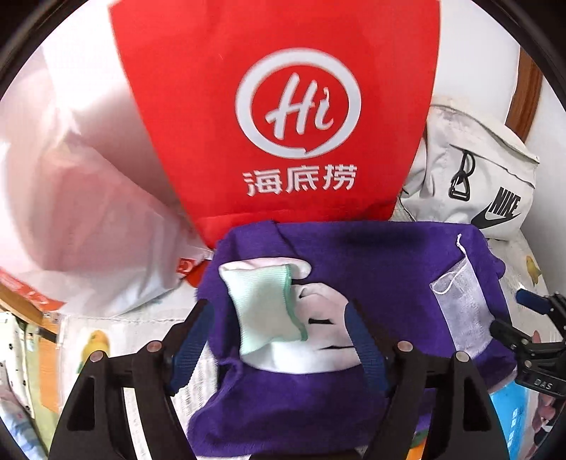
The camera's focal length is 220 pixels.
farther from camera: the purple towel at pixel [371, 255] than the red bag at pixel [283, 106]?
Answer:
Yep.
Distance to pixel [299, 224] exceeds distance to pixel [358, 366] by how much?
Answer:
0.052 meters.
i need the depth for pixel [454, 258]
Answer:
0.215 meters.
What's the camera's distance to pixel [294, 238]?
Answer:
0.221 meters.
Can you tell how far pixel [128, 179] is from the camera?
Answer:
0.164 meters.
